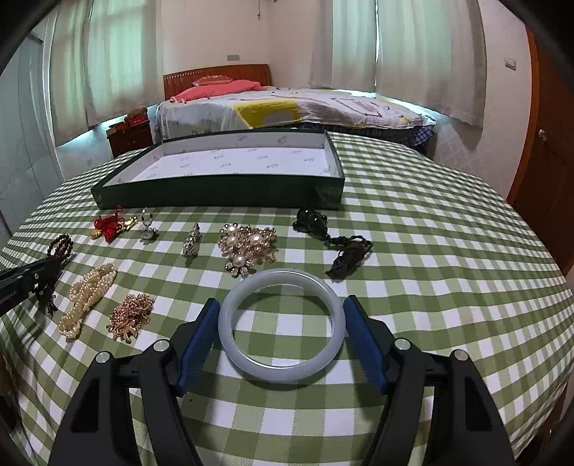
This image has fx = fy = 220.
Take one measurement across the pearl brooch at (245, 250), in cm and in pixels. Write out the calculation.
Real span ~ 4.4 cm
Opposite edges: (220, 249), (275, 252)
Span in pixels = sqrt((275 - 220)**2 + (252 - 249)**2) = 55 px
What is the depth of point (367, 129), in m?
0.819
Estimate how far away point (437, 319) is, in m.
0.115
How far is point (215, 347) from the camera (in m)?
0.111
